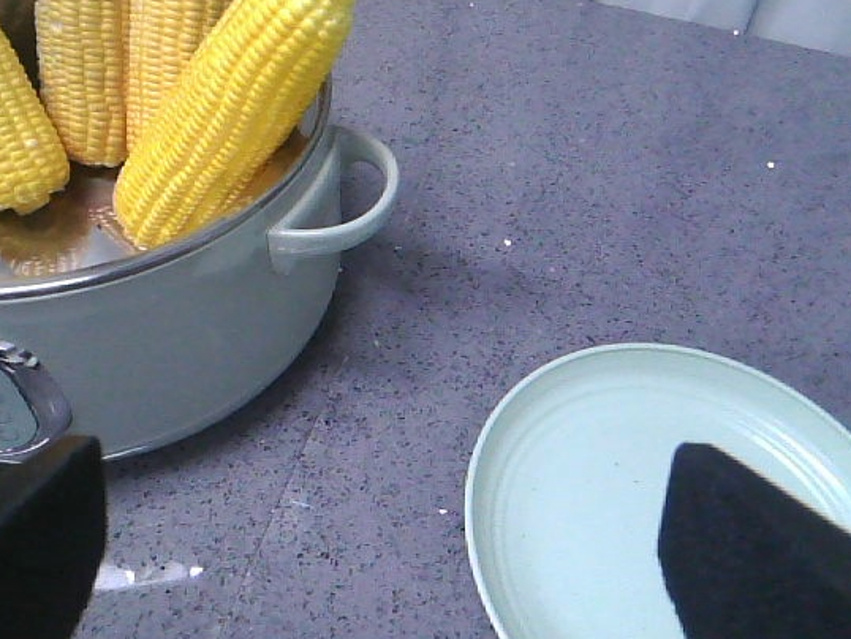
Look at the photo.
The fingertips would draw level with the cream plate @ (570, 467) after a forward move of 22.0 cm.
To bring the tool in line with the cream plate @ (570, 467), nudge it right.
